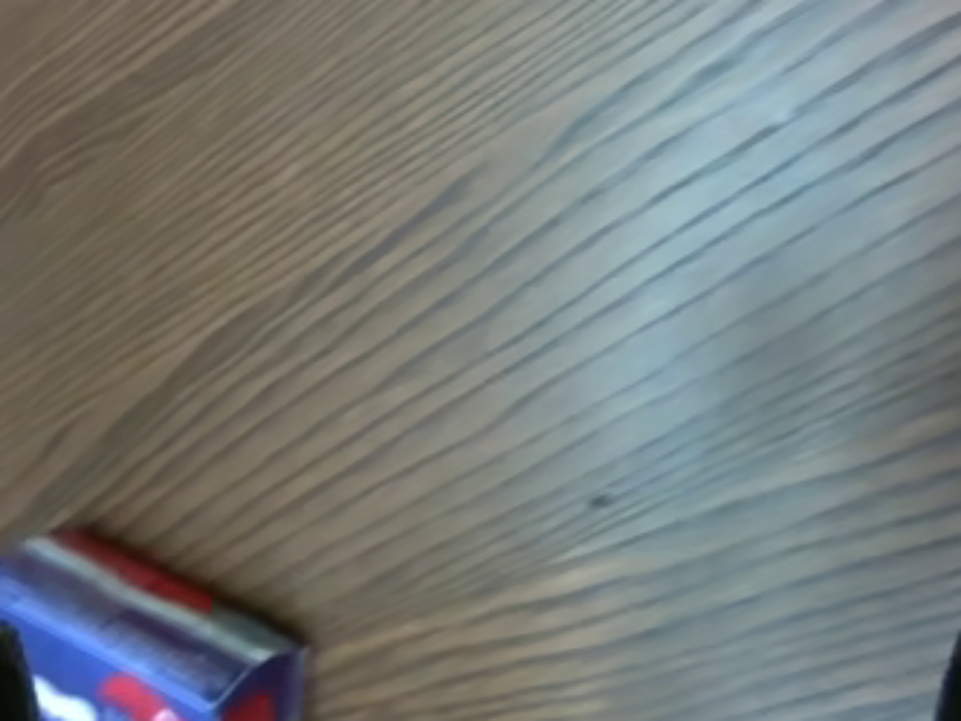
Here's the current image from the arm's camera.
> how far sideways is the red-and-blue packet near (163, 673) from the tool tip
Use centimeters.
10.1 cm to the left, approximately.
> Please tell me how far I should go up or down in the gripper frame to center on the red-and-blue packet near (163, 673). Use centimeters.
It's 15.0 cm down.
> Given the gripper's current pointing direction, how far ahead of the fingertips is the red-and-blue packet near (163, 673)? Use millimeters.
152 mm or so.
